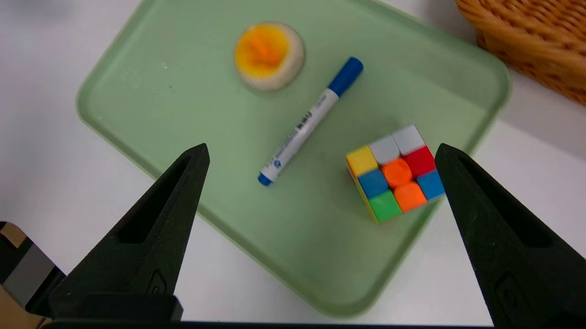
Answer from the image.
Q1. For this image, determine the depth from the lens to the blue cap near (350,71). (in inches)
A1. The depth is 10.8 in.

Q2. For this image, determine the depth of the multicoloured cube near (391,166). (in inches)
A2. The depth is 8.4 in.

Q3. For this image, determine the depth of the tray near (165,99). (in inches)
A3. The depth is 12.7 in.

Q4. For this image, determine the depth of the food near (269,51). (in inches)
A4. The depth is 11.1 in.

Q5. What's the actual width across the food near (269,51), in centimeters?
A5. About 6.7 cm across.

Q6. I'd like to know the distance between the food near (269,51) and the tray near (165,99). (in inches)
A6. Roughly 5.0 in in a straight line.

